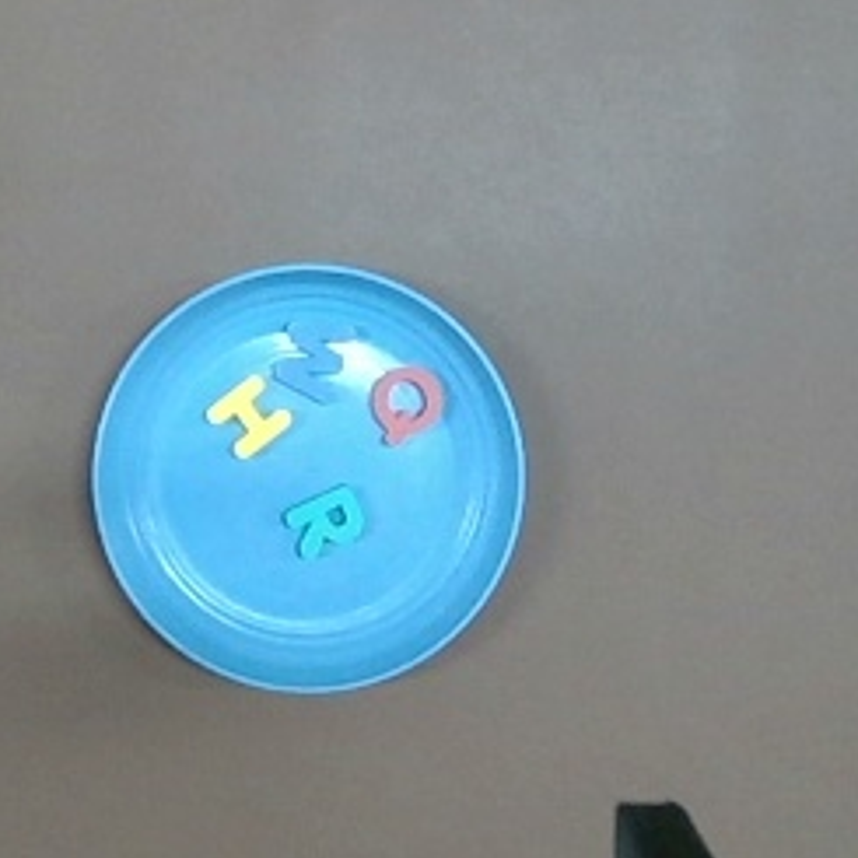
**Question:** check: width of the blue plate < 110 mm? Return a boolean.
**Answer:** False

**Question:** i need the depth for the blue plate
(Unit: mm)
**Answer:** 640

